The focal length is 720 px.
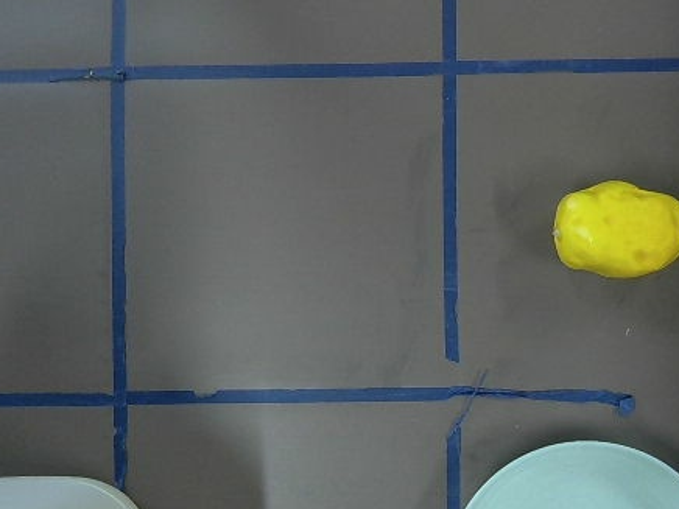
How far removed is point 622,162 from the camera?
20.57 inches

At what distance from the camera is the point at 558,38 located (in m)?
0.532

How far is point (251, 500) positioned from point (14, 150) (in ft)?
1.030

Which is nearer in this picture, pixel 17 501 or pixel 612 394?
pixel 17 501

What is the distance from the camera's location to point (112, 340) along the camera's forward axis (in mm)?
551

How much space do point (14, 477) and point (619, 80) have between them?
530 mm

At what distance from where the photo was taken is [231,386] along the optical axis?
0.541 meters

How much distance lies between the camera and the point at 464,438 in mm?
523

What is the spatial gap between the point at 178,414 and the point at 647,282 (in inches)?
14.18

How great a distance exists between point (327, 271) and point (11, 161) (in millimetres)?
249

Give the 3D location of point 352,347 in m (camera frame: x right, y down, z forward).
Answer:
(0.010, 0.069, 0.535)

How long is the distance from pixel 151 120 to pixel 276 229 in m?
0.122

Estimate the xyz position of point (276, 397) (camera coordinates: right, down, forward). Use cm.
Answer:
(-4.7, 10.6, 53.8)

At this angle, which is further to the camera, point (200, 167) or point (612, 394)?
point (200, 167)

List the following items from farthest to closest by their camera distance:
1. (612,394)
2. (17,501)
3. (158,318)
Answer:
1. (158,318)
2. (612,394)
3. (17,501)

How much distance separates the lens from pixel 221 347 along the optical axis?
21.40 inches

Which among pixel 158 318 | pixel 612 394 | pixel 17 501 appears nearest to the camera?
pixel 17 501

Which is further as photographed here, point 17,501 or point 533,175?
point 533,175

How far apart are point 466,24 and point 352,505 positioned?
14.39 inches

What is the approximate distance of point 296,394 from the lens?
537 mm

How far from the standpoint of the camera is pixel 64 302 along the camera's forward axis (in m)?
0.556

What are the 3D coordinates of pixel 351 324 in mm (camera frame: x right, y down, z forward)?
(9, 52, 536)

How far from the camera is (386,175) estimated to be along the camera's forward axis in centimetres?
53.8
